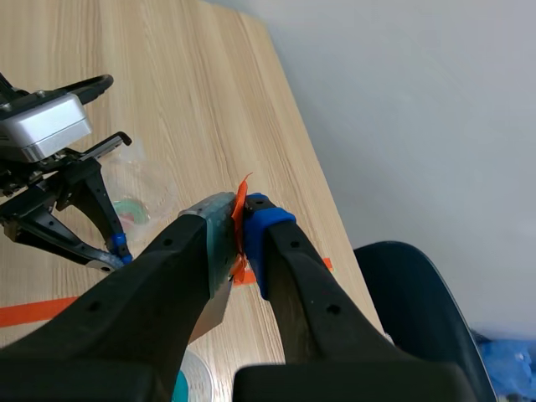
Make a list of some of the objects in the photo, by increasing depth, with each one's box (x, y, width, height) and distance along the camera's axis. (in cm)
1. orange tape strip: [0, 297, 77, 30]; 35.0 cm
2. clear plastic container: [172, 349, 43, 53]; 38.9 cm
3. clear plastic container: [102, 153, 76, 93]; 47.0 cm
4. dark chair: [354, 241, 142, 161]; 58.4 cm
5. blue plastic bag: [479, 340, 57, 59]; 167.8 cm

